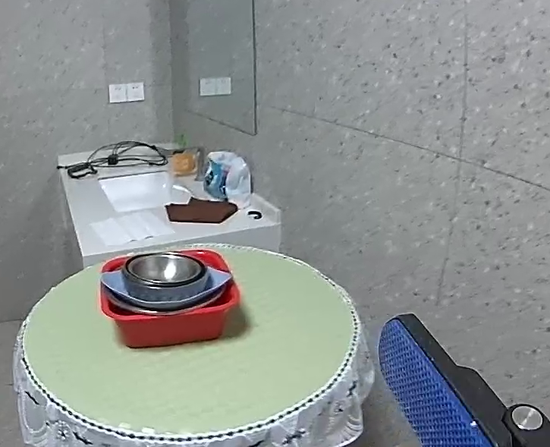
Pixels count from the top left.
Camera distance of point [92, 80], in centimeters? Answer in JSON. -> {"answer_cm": 195.9}
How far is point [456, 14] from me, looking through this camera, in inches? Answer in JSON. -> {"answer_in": 27.8}
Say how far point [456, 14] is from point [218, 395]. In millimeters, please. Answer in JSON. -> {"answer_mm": 710}
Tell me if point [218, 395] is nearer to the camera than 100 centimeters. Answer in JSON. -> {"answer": true}
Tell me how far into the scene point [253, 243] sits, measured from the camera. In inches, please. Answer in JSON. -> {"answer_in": 54.4}
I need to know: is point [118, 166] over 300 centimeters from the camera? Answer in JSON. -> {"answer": false}
